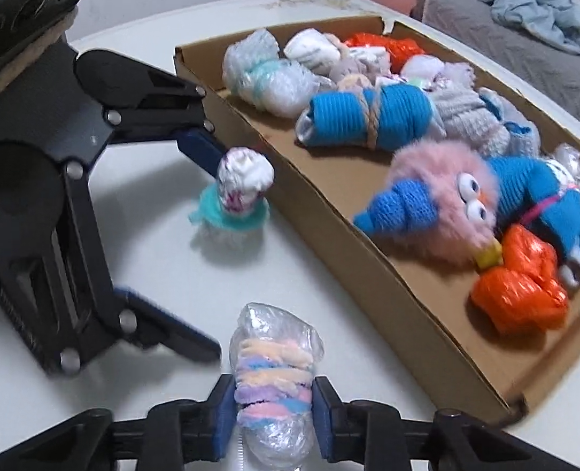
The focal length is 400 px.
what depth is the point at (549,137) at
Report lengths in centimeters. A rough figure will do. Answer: Approximately 24 centimeters
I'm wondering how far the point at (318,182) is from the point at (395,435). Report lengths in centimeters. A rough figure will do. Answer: Approximately 16 centimeters
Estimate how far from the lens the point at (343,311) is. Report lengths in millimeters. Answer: Approximately 172 millimeters
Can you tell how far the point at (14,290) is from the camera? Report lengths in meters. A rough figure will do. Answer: Approximately 0.10 meters
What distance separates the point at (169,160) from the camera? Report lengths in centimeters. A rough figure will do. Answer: Approximately 24 centimeters
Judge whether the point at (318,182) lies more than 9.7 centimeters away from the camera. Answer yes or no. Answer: Yes
